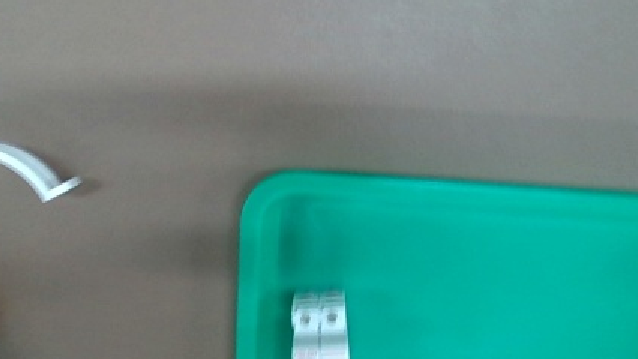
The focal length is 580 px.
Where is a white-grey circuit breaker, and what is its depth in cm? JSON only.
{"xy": [323, 352], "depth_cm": 37.0}
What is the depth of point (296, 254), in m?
0.416
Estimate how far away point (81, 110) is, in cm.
40.0
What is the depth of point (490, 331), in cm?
41.9
